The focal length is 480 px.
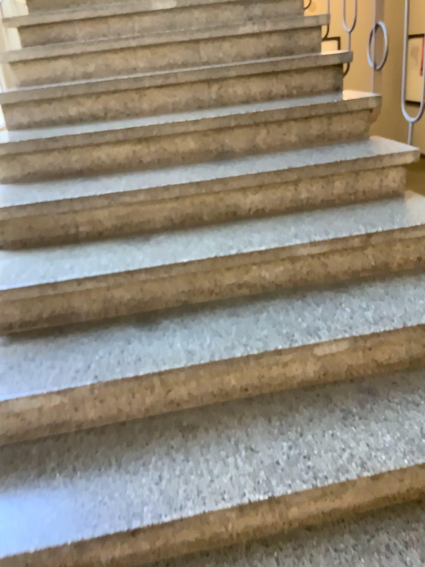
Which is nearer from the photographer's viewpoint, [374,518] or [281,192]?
[374,518]

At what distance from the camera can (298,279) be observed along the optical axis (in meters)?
1.56

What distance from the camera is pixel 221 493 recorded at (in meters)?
1.05

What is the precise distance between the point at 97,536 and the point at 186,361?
0.45m

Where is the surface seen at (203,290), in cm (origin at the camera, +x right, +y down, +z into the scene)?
(-3, 4, 153)

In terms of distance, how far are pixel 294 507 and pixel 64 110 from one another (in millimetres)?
1810

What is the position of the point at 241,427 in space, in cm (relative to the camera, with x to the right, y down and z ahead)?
(8, 39, 124)

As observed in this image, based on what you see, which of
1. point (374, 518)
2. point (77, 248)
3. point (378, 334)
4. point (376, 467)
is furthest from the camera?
point (77, 248)

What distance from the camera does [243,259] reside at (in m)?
1.49

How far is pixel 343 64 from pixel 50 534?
207 cm

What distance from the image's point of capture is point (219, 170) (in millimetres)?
1780

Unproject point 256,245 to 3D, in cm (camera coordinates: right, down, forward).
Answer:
(14, -10, 150)

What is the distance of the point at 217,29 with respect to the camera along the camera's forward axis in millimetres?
2314

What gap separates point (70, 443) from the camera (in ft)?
4.15

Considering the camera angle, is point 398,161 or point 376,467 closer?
point 376,467

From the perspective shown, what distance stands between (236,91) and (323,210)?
80 centimetres

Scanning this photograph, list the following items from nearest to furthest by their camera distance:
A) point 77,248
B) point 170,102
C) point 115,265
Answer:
point 115,265, point 77,248, point 170,102

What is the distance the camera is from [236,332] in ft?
4.41

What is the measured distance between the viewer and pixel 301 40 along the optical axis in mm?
2297

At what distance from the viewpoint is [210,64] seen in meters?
2.28

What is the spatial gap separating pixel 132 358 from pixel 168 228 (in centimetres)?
61

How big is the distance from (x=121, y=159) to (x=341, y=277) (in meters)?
0.97

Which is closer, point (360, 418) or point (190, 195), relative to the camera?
point (360, 418)
